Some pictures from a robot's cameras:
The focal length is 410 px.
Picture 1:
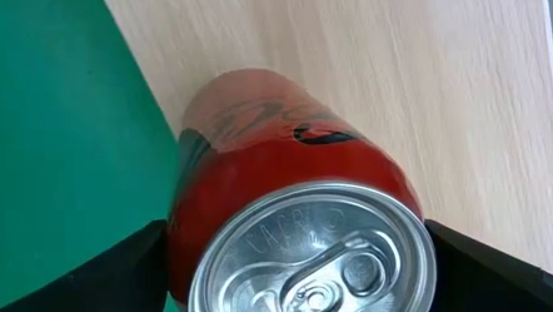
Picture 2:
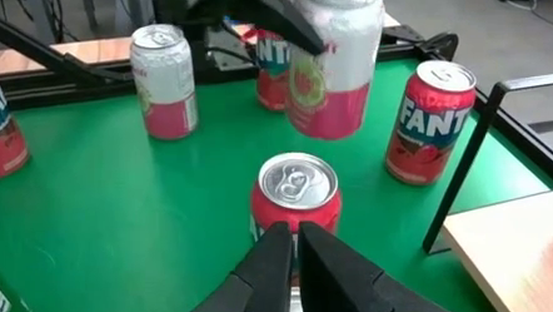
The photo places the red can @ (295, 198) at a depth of 10.4 inches.
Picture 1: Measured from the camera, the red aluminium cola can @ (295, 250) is 3.2 inches away.
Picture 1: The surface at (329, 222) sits 3.2 inches from the camera.
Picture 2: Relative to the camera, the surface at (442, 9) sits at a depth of 113.9 inches.
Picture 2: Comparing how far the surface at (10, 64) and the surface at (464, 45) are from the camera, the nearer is the surface at (10, 64).
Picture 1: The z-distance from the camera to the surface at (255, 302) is 3.2 inches.
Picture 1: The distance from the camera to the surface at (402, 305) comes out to 3.5 inches.
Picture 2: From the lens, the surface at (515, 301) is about 11.9 inches away.
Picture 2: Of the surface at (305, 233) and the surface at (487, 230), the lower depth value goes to the surface at (305, 233).
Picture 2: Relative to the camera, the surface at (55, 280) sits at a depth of 13.5 inches.
